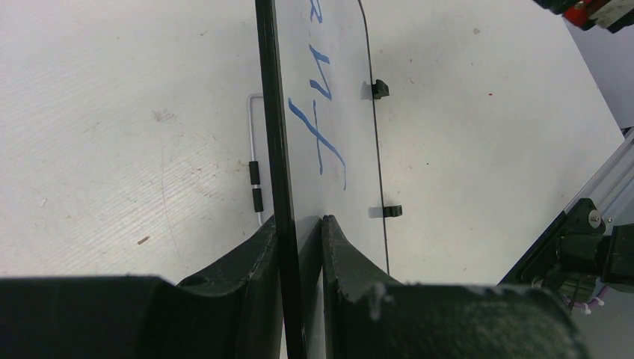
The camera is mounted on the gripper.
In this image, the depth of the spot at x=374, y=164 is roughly 15.8 inches.
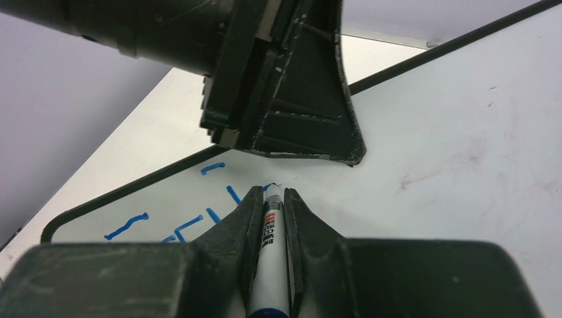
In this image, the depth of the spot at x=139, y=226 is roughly 7.2 inches.
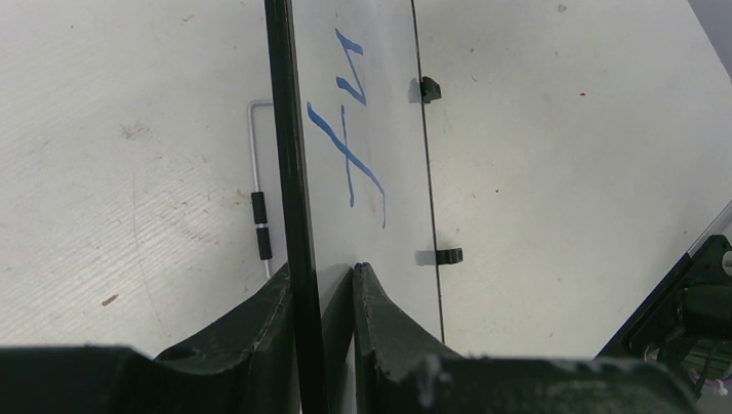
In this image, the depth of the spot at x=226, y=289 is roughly 13.8 inches.
